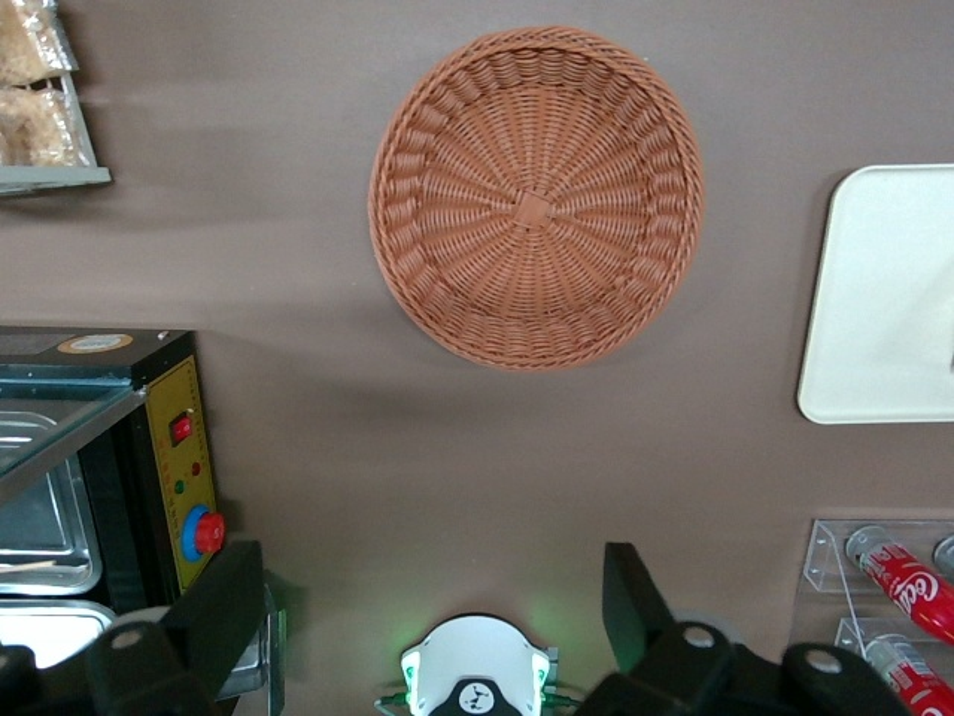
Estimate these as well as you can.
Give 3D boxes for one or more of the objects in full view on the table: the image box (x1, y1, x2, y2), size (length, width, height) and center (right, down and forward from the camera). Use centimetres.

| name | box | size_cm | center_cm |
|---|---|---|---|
| round wicker basket | [370, 27, 704, 370] | [28.2, 28.1, 6.0] | [5.2, -13.5, 53.3] |

